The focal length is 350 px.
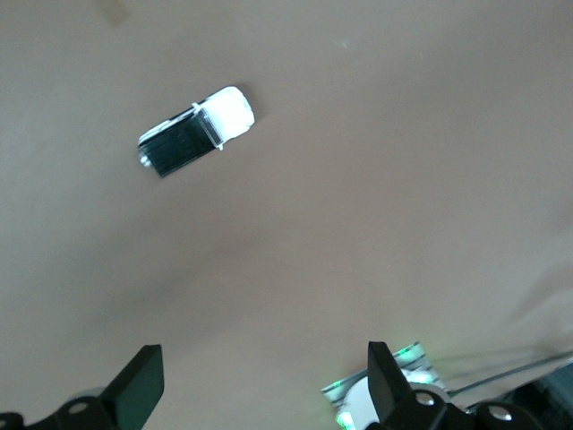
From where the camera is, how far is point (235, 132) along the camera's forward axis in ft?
1.298

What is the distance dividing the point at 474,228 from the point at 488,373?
0.350 m

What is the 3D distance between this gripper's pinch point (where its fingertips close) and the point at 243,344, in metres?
0.422

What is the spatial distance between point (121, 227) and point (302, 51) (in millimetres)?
311

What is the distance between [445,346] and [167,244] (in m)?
0.517

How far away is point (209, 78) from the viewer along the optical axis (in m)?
0.387

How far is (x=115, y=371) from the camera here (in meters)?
0.545

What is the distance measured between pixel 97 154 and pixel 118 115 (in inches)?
2.16

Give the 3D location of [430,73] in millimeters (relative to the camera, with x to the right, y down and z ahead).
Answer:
(170, -175, 415)

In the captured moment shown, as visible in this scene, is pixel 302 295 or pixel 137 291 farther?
pixel 302 295

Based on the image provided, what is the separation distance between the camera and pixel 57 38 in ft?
1.147

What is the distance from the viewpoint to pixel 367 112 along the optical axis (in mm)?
425

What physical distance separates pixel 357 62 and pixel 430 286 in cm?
36.4

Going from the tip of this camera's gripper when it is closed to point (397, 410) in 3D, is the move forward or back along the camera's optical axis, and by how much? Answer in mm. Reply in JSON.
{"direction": "back", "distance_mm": 64}

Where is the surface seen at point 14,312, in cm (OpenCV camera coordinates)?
(-38.0, 12.9, 47.6)

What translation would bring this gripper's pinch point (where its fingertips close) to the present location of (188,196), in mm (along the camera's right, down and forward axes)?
(-118, -91, 277)

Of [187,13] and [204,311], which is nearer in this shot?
[187,13]

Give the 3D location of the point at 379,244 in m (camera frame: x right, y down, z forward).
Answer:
(0.132, 0.037, 0.511)

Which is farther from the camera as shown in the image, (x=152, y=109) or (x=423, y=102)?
(x=423, y=102)

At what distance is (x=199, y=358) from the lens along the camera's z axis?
558 millimetres

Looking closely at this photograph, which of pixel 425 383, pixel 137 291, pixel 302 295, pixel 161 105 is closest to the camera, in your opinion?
pixel 161 105

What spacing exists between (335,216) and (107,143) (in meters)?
0.298

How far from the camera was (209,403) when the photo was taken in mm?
606

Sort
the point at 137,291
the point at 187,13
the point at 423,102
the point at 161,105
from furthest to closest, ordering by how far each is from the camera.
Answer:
the point at 137,291 > the point at 423,102 > the point at 161,105 > the point at 187,13

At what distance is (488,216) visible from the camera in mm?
517

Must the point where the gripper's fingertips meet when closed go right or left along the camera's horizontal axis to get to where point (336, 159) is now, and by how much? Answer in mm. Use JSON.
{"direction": "right", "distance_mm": 70}

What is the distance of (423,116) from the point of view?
0.437 m
